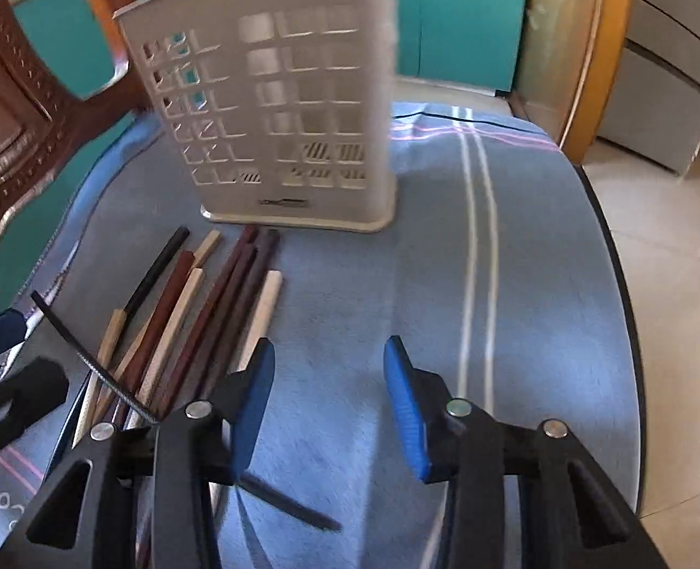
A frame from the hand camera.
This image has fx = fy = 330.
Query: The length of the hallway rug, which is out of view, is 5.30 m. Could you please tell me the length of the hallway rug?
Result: The hallway rug is 5.30 m long.
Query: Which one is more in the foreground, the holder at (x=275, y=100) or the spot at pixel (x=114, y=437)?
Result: spot at pixel (x=114, y=437)
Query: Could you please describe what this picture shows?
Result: A black gripper with blue pads reaches over a cloth-covered surface where a bunch of thin sticks lies near a pale plastic basket with square holes.
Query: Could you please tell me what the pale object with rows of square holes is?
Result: It appears to be a plastic basket or holder.
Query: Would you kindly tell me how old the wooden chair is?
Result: I can't tell from the photo.
